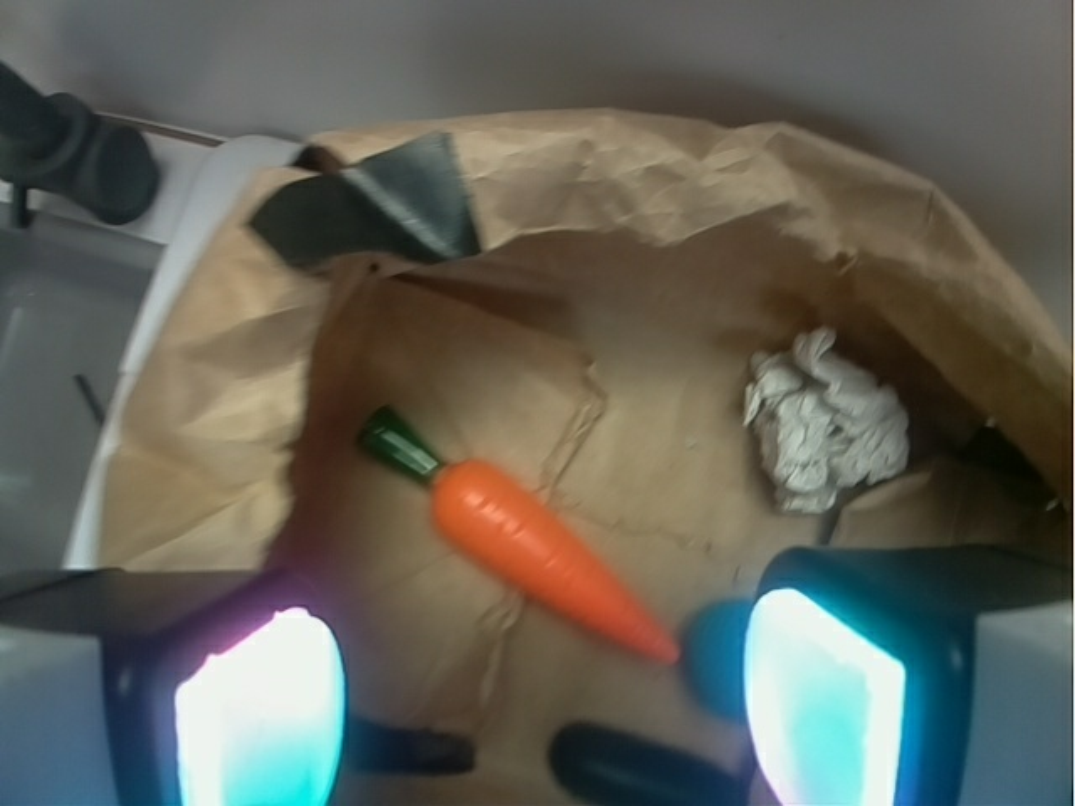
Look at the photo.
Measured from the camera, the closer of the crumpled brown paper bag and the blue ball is the crumpled brown paper bag.
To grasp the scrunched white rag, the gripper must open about 0.042 m.
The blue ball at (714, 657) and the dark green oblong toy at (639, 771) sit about 0.045 m from each other.
